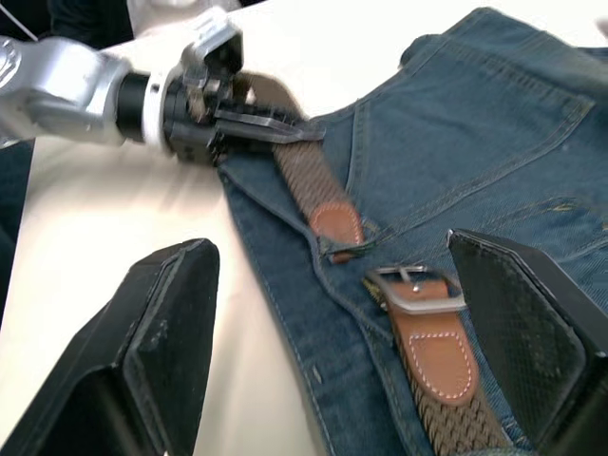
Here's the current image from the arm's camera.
**farther from camera: pixel x=30, y=135 or the buckle near x=416, y=290? Format: JSON**
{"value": "pixel x=30, y=135"}

**Is pixel x=237, y=240 located more distant from the camera compared to pixel x=227, y=357? Format: JSON**
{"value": true}

**Is it the case that pixel x=299, y=129 lies farther from the camera than pixel x=164, y=441? Format: JSON**
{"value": true}

**I want to know how far pixel x=565, y=127 is from the camera. Give it in cm. Format: JSON**
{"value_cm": 28.1}

**Tell me the distance from the camera to pixel x=275, y=226. Give it in cm. Format: JSON**
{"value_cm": 26.5}

**Compute the norm of the vector from pixel x=565, y=127 to the buckle near x=416, y=290. Give it in cm. Format: JSON**
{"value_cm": 19.3}

**Distance, pixel x=275, y=226 to pixel x=299, y=129 (cm)? Format: JSON**
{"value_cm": 7.4}

